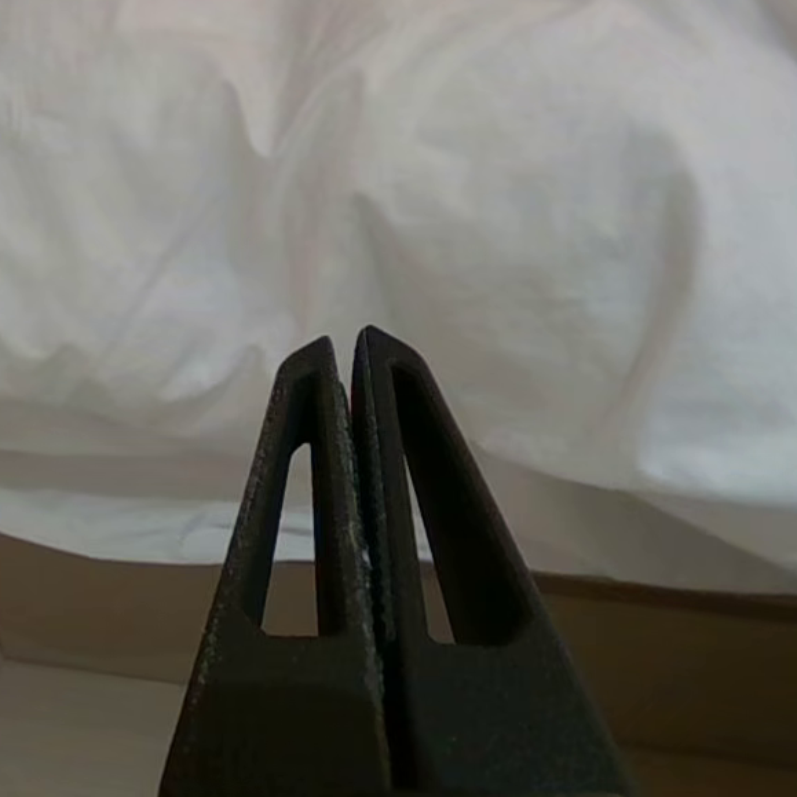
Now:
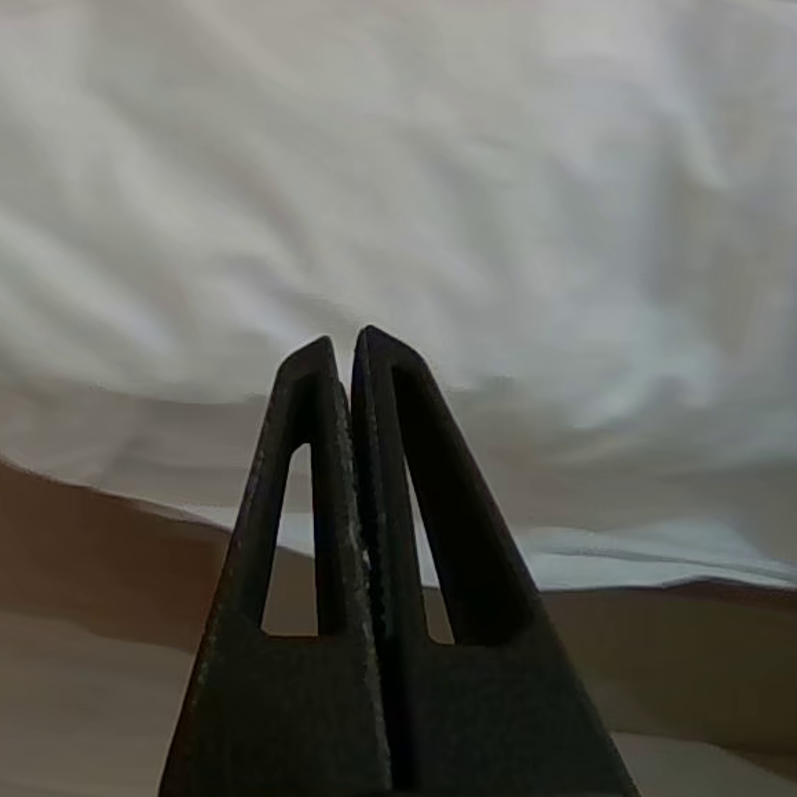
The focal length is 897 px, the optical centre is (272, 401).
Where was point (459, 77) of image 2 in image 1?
[25, 51]
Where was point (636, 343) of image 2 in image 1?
[210, 312]
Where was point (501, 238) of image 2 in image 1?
[60, 208]
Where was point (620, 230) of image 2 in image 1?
[181, 200]
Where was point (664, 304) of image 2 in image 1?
[232, 273]
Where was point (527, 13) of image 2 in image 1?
out of view
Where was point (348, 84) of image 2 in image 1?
out of view
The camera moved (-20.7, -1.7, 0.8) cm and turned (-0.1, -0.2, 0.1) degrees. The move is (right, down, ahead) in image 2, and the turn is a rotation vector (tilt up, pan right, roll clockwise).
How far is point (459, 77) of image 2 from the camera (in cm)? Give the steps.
In image 1: (25, 51)
Lens distortion: small
With the camera's turn undone = (25, 51) rotated by (0.1, 0.2, -0.1) degrees = (28, 50)
Parallax in x = 28 - 459 = -431 px
Pixels from centre = 28 - 272 = -244 px
Depth = (focal length * move right - pixels from centre * move ahead) / parallax = (897 * (-20.7) - (-244) * 0.8) / (-431) = (-18567.9 - (-195.2)) / (-431) = -18372.7 / (-431) = 42.6 cm
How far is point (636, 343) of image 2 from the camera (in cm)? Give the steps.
In image 1: (210, 312)
Lens distortion: small
With the camera's turn undone = (210, 312) rotated by (0.1, 0.2, -0.1) degrees = (213, 311)
Parallax in x = 213 - 636 = -423 px
Pixels from centre = 213 - 272 = -59 px
Depth = (focal length * move right - pixels from centre * move ahead) / parallax = (897 * (-20.7) - (-59) * 0.8) / (-423) = (-18567.9 - (-47.2)) / (-423) = -18520.7 / (-423) = 43.8 cm
